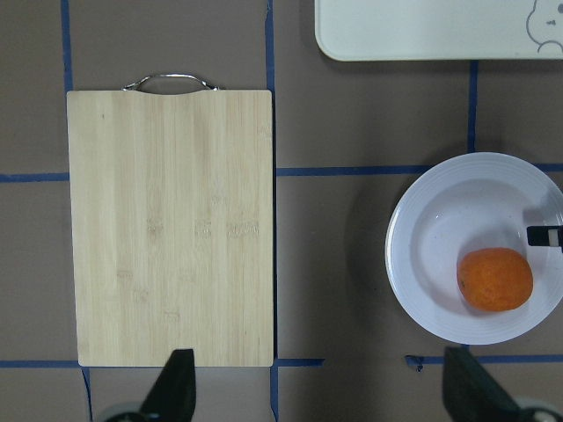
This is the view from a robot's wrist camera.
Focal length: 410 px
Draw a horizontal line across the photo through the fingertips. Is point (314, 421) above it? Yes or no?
No.
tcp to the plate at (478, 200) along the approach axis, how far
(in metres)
It's 0.336 m.
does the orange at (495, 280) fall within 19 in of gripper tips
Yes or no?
yes
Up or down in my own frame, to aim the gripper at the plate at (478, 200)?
To aim directly at the plate at (478, 200), the end effector must shift, in its own frame, up.
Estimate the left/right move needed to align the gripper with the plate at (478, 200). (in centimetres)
21.8 cm right, roughly.
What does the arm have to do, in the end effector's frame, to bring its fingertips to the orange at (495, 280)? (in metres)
It's 0.218 m right, 0.050 m down and 0.285 m forward.
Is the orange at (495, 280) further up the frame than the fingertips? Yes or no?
Yes.
